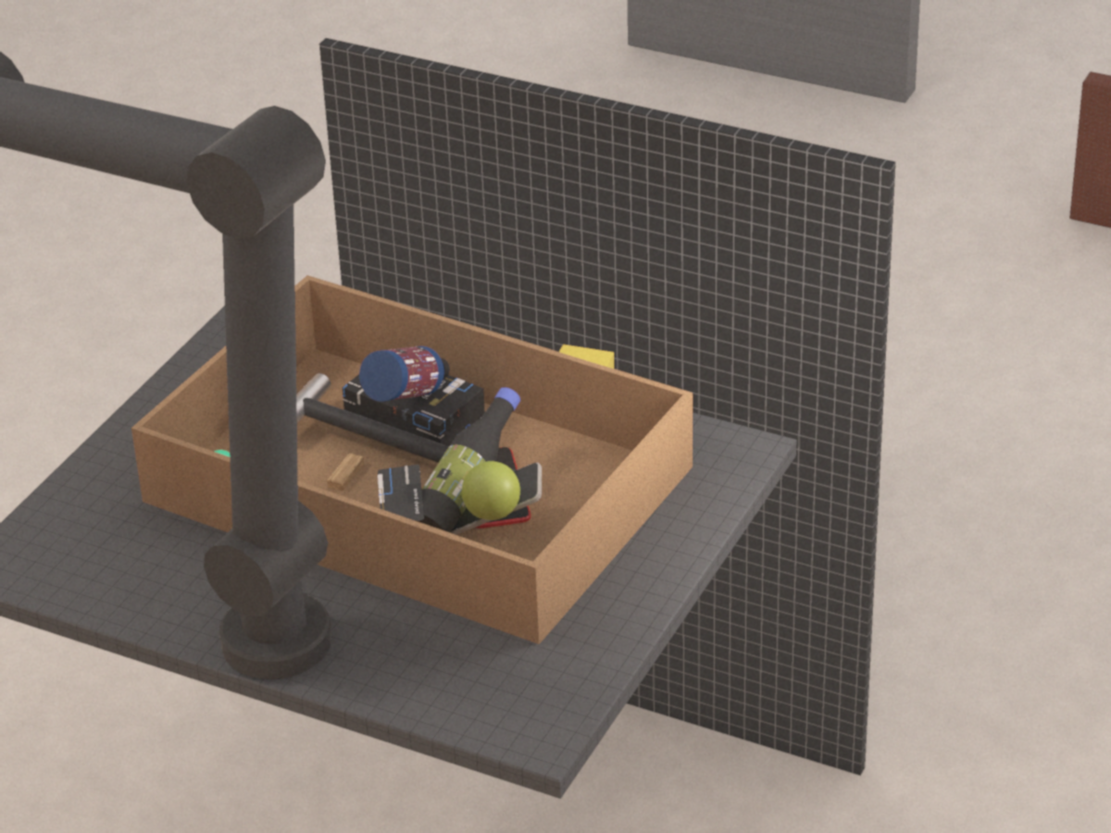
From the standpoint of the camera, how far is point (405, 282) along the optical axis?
4.192 meters

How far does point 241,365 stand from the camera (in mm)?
3005

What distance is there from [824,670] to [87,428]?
64.50 inches

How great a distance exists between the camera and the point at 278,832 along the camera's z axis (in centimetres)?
427.9

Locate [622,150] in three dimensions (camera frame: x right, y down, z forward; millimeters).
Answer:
(95, -378, 3860)

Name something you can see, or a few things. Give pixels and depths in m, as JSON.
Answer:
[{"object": "card", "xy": [401, 491], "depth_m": 3.432}, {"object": "block", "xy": [345, 472], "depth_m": 3.558}]

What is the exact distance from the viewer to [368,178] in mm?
4108

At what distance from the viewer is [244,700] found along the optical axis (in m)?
4.530

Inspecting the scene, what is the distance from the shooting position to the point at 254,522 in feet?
10.320

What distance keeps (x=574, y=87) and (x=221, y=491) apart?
2.869 metres

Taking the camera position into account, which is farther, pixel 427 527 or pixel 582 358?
pixel 582 358

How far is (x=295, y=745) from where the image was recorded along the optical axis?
4.438 m

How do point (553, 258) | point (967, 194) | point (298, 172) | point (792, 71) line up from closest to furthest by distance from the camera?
point (298, 172) → point (553, 258) → point (967, 194) → point (792, 71)

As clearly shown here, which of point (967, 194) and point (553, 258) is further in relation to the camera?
point (967, 194)

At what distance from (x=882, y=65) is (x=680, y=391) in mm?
2682

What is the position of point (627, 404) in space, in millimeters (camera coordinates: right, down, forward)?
(94, -16, 3560)

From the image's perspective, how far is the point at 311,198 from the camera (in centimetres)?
580.5

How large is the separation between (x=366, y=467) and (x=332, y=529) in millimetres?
221
